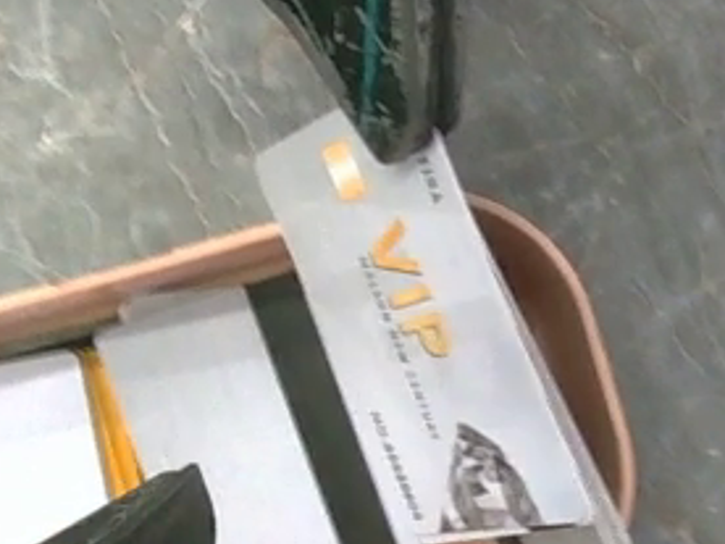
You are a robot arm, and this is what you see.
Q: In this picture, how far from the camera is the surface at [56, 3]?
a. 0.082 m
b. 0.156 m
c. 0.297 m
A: c
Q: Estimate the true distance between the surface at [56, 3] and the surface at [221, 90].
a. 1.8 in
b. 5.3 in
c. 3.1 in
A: a
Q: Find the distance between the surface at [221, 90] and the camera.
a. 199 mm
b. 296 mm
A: b
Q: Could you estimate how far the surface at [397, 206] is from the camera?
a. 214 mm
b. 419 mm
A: a
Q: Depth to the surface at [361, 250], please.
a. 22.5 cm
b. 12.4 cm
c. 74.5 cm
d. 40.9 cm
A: a
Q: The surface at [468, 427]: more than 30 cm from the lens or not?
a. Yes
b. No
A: b
